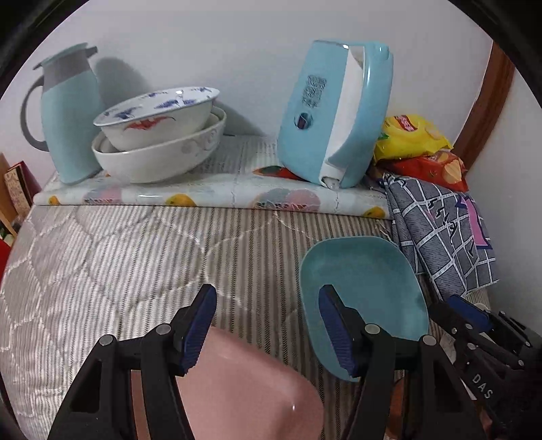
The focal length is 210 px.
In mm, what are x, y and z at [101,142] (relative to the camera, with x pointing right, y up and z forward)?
(-224, 125, 193)

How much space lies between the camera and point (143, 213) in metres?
0.226

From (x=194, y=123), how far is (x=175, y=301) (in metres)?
0.197

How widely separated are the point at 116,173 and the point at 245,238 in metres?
0.178

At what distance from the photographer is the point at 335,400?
137 mm

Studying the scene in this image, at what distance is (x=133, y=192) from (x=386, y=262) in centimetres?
31.5

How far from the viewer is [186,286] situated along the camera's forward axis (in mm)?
186

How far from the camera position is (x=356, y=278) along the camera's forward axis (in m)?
0.206

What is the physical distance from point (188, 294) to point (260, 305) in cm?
6.9

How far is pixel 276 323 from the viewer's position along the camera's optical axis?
0.177 metres

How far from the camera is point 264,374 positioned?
0.412ft

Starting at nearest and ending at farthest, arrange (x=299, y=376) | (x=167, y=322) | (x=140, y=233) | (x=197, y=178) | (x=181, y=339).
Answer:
1. (x=181, y=339)
2. (x=299, y=376)
3. (x=167, y=322)
4. (x=140, y=233)
5. (x=197, y=178)

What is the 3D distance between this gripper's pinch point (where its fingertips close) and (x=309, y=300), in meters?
0.058

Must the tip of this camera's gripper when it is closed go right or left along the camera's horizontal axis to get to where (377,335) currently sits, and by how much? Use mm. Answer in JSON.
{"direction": "right", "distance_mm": 45}

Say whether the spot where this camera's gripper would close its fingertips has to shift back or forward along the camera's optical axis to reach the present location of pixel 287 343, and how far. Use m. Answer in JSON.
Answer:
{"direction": "forward", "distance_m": 0.037}

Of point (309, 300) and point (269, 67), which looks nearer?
point (309, 300)

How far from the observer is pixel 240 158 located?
31.1cm

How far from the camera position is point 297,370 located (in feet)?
0.503

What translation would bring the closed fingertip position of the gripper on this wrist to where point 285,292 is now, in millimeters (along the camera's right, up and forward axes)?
(18, -21, 66)

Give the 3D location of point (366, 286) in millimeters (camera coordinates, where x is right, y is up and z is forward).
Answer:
(107, -56, 201)

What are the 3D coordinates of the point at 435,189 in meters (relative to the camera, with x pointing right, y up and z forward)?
(0.250, 0.069, 0.229)

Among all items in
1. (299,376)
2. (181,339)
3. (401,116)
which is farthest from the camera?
(401,116)

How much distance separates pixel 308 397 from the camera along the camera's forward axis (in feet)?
0.370

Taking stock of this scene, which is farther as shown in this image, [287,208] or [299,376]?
[287,208]

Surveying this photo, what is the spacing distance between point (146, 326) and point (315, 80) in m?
0.320

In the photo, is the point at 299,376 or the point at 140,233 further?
the point at 140,233

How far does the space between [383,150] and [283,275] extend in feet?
0.859
